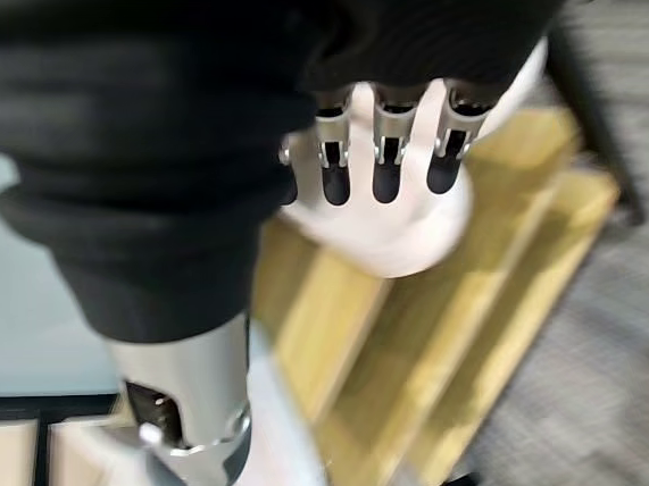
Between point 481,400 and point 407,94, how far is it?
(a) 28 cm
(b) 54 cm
(b) 54 cm

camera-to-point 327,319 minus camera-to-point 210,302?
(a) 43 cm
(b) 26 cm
(b) 26 cm

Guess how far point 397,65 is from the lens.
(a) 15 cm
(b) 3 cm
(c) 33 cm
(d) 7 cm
(d) 7 cm

